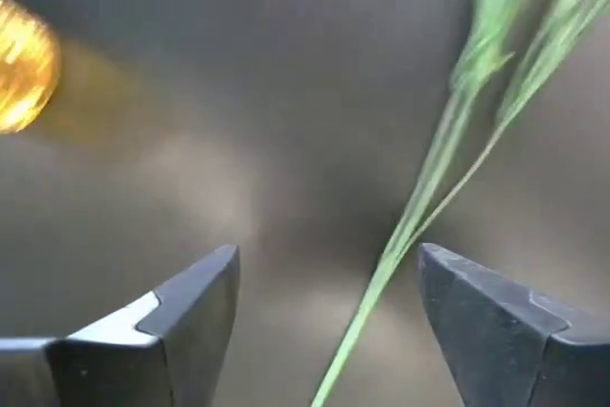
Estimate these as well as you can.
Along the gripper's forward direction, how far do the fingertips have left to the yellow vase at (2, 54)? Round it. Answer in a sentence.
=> Projected onto the approach axis, the distance from the fingertips to the yellow vase at (2, 54) comes to 0.09 metres.
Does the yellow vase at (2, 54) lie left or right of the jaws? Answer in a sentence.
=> To line up with the yellow vase at (2, 54), the gripper must shift left.
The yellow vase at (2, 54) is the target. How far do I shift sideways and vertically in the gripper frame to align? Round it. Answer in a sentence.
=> The gripper should go 0.15 metres to the left and 0.06 metres up.
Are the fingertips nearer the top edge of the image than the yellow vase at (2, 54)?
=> No.
